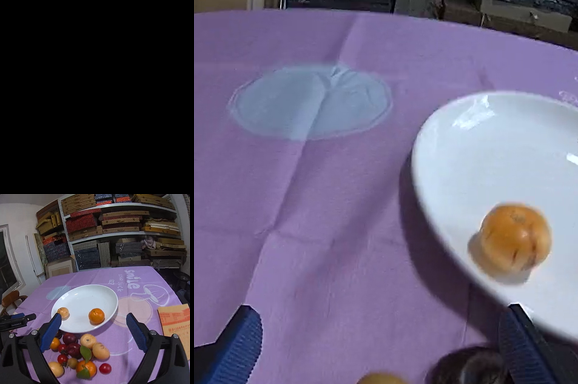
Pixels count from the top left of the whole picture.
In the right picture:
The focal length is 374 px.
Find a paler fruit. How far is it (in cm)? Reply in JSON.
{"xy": [516, 240], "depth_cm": 20.2}
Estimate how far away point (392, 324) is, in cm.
20.5
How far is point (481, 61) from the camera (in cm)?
47.3
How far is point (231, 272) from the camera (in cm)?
21.7
